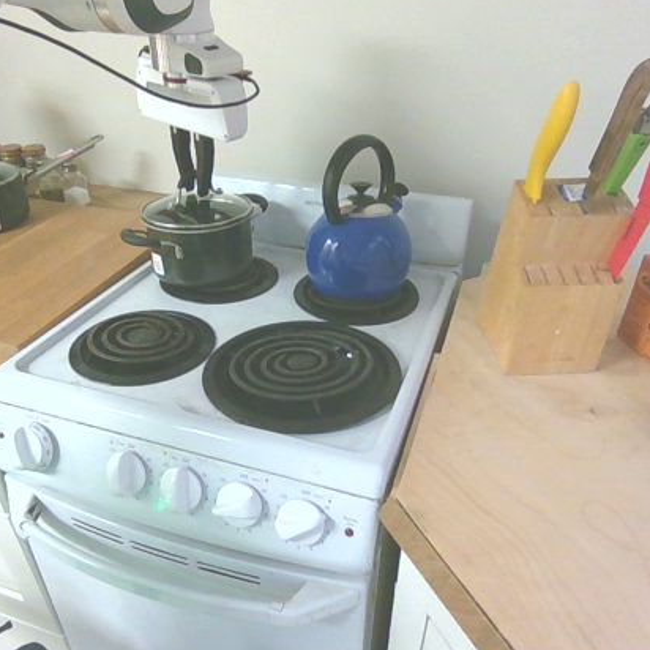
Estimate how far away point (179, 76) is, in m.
0.791
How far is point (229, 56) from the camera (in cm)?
75.9
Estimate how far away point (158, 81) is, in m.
0.840
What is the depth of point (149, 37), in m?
0.771
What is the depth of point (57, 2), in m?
0.691
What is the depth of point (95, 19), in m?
0.692
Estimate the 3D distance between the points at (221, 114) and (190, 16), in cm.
11.6
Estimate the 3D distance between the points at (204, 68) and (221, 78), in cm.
2.8
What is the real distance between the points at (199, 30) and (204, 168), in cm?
17.7
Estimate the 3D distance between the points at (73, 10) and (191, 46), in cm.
13.8
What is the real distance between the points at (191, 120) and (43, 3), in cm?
21.2
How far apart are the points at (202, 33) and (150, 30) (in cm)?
9.3
